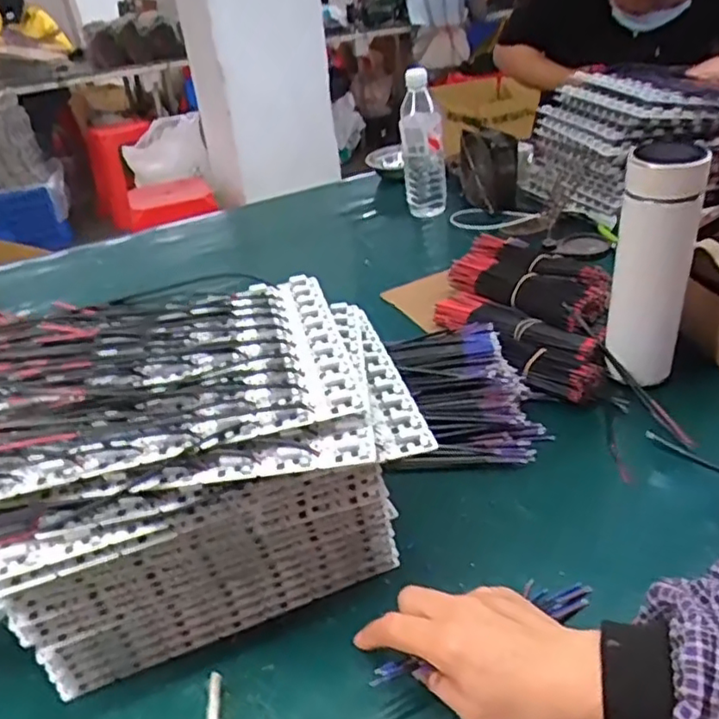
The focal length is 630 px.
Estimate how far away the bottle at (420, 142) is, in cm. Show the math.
Endpoints: (416, 67), (428, 218)
Actual size ≈ 24.5 cm
Size in the image = √((428 − 416)² + (218 − 67)²) = 151 px
Distance from the camera = focal length × actual size / size in the image = 630 × 24.5 / 151 = 102.2 cm
